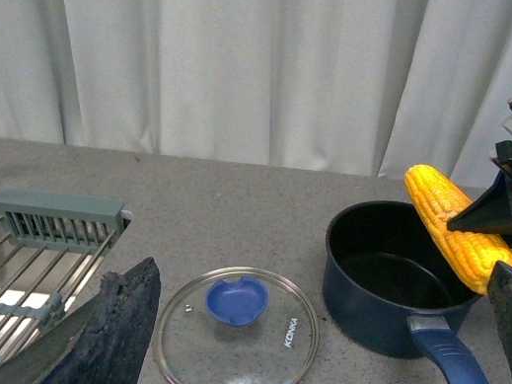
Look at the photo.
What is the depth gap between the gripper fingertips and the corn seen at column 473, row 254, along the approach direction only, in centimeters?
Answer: That'd be 17.1 centimeters.
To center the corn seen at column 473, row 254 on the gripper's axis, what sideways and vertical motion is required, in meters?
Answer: Move 0.141 meters to the right and 0.127 meters down.
